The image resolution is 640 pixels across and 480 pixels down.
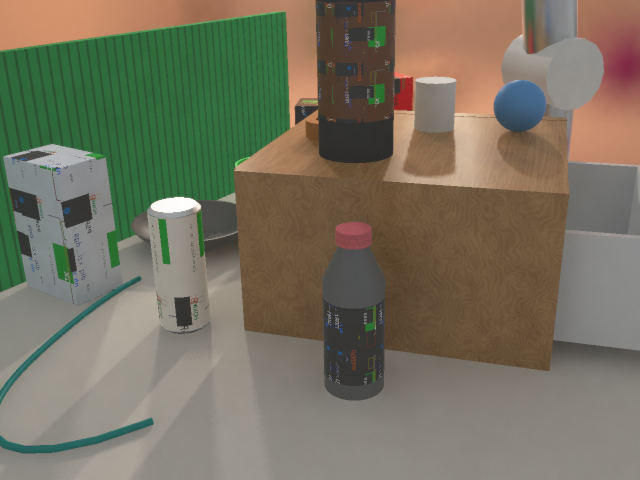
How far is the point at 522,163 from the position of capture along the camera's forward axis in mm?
708

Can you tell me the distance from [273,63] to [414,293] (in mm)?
965

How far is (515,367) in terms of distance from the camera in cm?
69.1

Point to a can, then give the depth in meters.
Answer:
(179,264), 0.731 meters

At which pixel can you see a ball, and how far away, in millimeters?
[519,105], 789 millimeters

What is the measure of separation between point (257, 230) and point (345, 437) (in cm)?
22.4

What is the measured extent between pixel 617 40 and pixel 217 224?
330.2 cm

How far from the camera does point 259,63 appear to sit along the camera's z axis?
1.504m

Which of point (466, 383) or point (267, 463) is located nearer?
point (267, 463)

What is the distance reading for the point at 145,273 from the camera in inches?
35.75

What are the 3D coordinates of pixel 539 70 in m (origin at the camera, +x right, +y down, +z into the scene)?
(0.300, -0.232, 1.006)

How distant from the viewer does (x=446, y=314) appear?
27.30 inches

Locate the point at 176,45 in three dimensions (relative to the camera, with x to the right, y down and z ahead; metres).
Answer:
(-0.254, -0.344, 1.301)

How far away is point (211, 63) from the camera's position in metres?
1.385

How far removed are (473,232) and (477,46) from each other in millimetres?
3382

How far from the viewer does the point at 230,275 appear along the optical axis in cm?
89.7

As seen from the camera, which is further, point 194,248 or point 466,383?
point 194,248

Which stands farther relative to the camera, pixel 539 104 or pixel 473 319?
pixel 539 104

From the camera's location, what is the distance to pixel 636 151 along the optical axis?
392.0cm
